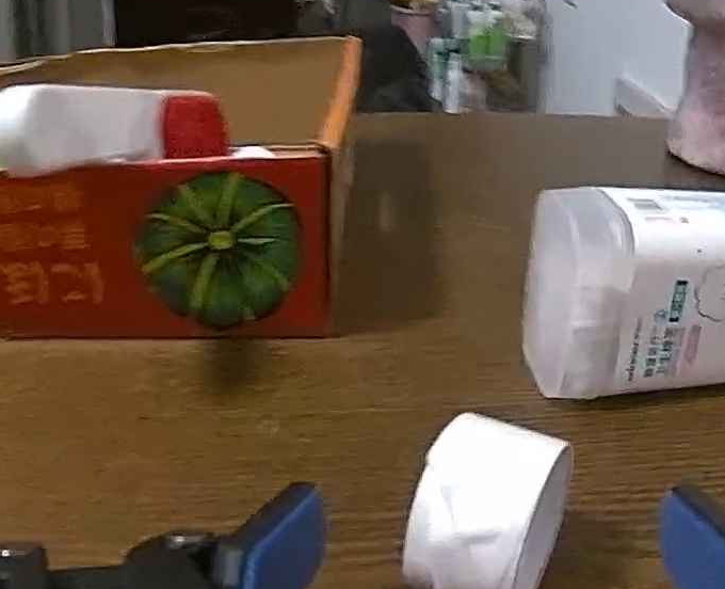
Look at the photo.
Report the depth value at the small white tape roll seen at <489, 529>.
0.16 meters
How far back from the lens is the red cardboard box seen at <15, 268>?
0.28 meters
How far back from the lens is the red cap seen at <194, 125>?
0.36 meters
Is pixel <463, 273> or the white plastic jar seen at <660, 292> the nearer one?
the white plastic jar seen at <660, 292>
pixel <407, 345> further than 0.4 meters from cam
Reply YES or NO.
NO
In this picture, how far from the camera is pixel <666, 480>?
0.22 meters
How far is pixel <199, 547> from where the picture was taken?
0.10 meters
